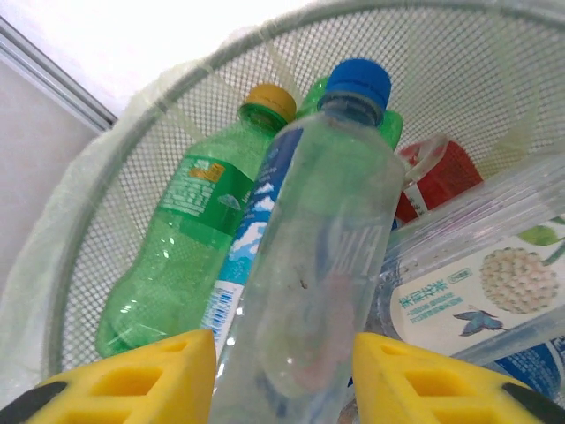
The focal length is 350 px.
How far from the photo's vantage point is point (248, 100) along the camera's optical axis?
0.630ft

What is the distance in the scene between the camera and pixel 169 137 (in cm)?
19.9

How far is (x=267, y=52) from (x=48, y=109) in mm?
587

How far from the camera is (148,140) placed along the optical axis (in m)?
0.192

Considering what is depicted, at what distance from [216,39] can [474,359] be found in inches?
18.48

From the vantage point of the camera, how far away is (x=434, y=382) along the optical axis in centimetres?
7.1

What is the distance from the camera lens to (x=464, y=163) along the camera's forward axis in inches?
8.13

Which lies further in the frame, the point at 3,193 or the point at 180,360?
the point at 3,193

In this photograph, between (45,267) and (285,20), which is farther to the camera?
(285,20)

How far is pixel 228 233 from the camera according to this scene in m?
0.153

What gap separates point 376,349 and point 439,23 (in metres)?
0.158

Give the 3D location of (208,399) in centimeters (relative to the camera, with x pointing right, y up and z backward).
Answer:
(-1.9, -4.7, -8.8)

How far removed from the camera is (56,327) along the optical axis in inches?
6.07

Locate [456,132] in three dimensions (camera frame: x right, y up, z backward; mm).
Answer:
(108, 50, -213)

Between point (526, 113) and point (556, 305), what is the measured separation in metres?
0.100

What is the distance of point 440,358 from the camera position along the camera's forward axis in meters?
0.074

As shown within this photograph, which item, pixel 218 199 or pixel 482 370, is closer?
pixel 482 370

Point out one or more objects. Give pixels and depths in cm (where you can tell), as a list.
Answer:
- blue-and-white cloud label [237,275]
- clear bottle [318,256]
- red label [433,181]: 20.4 cm
- waisted green bottle [169,266]: 15.2 cm
